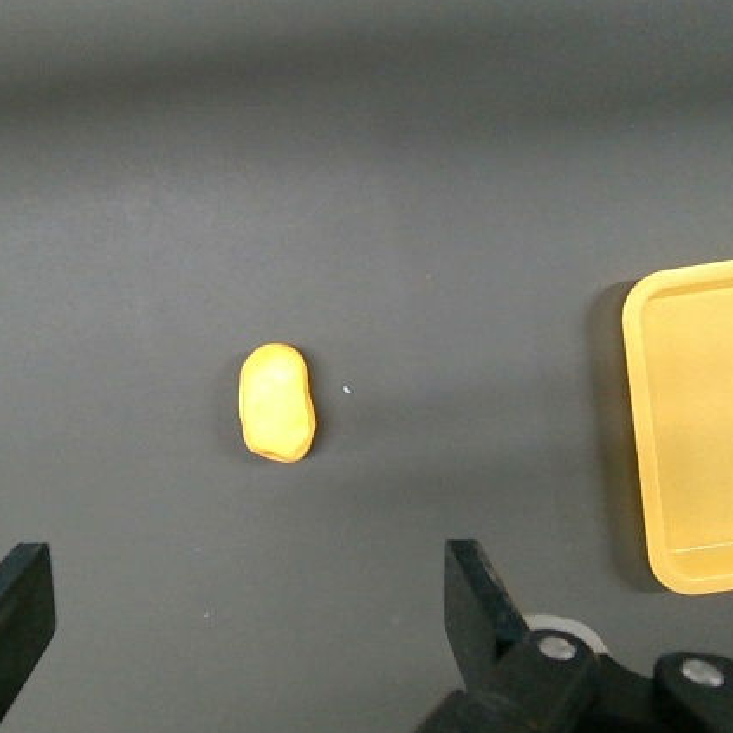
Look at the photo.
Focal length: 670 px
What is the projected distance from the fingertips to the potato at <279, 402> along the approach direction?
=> The potato at <279, 402>: 342 millimetres.
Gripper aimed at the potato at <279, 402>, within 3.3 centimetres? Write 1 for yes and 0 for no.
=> 1
